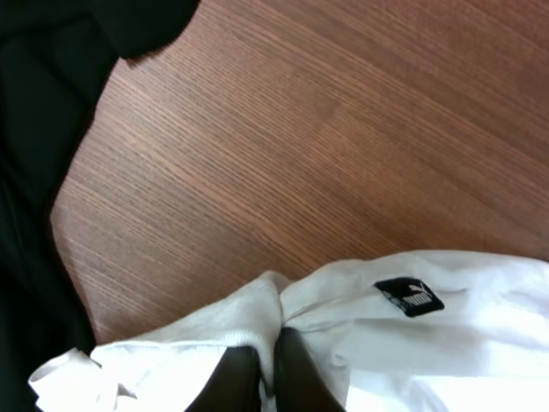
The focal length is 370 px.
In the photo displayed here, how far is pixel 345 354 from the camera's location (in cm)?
20.3

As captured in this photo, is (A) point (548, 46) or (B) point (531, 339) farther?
(A) point (548, 46)

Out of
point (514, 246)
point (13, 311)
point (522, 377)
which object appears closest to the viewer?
point (13, 311)

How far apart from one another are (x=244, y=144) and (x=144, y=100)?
6.8 centimetres

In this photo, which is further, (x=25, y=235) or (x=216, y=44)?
(x=216, y=44)

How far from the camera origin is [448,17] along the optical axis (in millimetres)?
241

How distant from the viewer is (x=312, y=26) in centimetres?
23.6

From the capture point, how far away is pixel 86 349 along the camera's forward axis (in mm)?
222

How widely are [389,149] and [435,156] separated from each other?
31 mm

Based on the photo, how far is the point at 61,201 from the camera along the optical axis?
0.23m

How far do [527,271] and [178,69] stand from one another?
9.81 inches

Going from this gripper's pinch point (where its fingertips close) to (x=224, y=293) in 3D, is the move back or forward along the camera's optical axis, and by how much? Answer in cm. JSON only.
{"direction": "forward", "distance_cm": 13.7}

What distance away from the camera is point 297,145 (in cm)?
23.5

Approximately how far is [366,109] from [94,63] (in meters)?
0.17

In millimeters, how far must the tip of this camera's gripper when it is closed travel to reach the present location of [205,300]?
145

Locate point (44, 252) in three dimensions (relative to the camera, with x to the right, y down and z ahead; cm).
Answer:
(-13.6, 2.7, 21.6)

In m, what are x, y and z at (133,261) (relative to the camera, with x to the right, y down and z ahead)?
(-0.088, 0.034, 0.229)

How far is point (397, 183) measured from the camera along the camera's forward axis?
0.24 metres

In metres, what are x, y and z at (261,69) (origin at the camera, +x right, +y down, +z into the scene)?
(-0.008, -0.086, 0.234)

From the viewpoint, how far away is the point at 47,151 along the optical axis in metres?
0.22

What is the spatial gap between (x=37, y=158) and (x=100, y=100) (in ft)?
0.17

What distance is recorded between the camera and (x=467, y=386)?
21.0 cm

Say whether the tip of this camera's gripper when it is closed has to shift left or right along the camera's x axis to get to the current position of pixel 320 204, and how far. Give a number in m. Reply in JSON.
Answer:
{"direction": "right", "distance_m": 0.031}

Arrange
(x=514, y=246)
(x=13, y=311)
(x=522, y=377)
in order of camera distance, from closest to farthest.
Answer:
(x=13, y=311)
(x=522, y=377)
(x=514, y=246)

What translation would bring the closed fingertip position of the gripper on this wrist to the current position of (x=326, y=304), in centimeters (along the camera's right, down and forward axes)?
(3.0, 1.9, 10.3)
